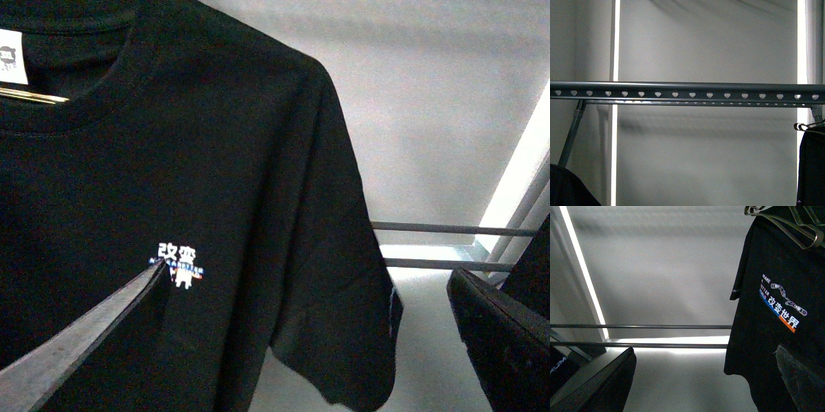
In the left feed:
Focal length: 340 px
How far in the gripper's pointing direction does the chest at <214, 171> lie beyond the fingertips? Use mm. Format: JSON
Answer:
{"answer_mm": 156}
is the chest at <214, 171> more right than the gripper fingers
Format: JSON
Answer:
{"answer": false}
